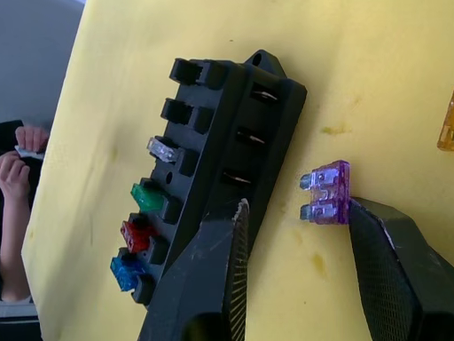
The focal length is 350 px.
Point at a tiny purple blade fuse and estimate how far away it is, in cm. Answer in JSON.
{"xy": [326, 183], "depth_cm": 10.3}
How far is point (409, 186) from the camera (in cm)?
8.8
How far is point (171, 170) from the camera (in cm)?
12.9
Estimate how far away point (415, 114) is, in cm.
9.0
